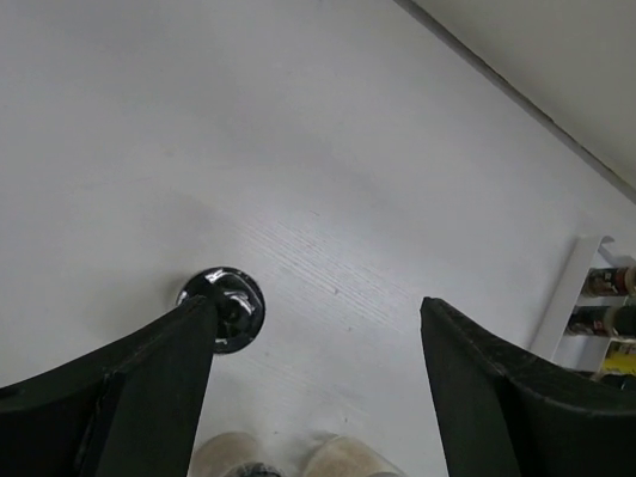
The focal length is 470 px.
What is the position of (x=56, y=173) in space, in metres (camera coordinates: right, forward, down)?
(-0.216, 0.396, -0.053)

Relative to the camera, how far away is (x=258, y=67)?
1.551ft

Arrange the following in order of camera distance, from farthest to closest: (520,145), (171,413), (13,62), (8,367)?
(520,145)
(13,62)
(8,367)
(171,413)

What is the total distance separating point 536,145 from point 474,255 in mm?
182

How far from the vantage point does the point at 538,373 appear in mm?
82

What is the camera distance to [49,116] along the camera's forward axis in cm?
40.0

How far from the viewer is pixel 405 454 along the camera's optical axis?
1.570ft

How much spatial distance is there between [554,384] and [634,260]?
2.087 feet

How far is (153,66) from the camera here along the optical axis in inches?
17.16

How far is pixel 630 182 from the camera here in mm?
658

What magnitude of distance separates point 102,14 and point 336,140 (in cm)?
24.1

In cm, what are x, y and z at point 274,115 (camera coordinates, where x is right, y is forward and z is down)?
(-4.3, 47.2, -12.2)

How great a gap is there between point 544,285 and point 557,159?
17.0cm

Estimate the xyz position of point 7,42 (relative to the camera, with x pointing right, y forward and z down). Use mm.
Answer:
(-254, 396, -160)

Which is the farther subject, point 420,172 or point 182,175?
point 420,172

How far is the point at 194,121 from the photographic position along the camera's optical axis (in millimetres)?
442

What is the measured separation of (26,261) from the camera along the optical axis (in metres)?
0.380

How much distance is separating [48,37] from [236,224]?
8.70 inches

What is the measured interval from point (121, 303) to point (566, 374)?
1.261 feet

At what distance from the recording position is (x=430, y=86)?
1.796 feet

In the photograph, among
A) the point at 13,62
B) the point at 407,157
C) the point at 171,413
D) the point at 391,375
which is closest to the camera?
the point at 171,413

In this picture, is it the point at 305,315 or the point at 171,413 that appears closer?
the point at 171,413

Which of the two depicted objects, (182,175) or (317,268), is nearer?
(182,175)
